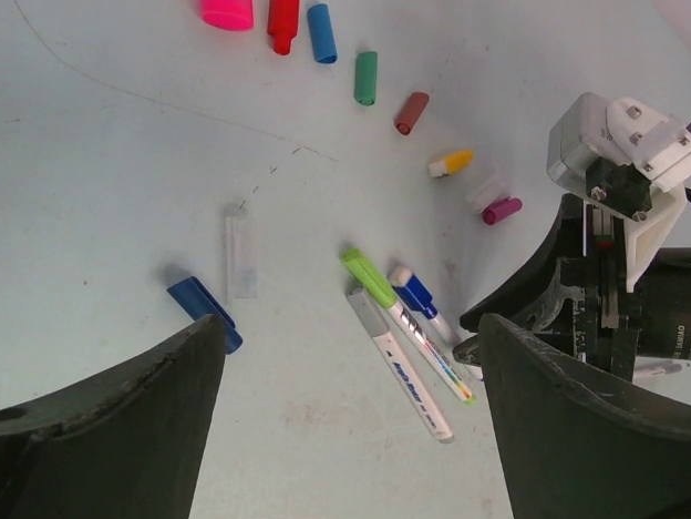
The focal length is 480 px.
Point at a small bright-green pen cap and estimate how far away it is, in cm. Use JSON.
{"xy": [354, 260], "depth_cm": 27.1}
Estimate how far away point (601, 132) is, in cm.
18.1
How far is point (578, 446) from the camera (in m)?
0.082
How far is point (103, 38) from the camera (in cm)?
20.4
